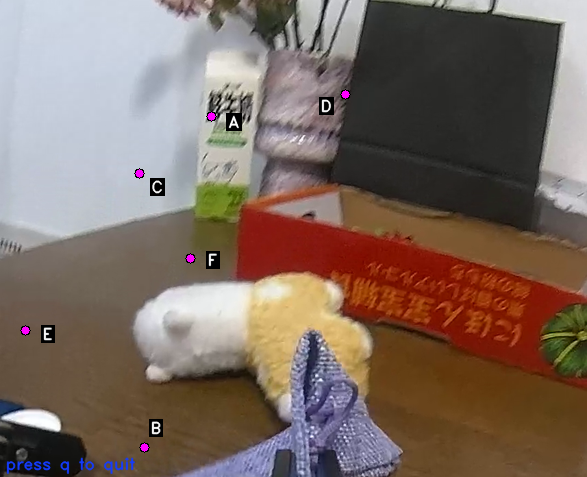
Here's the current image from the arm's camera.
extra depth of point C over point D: 293 mm
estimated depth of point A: 648 mm
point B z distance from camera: 213 mm
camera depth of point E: 312 mm
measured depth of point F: 501 mm
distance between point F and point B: 300 mm
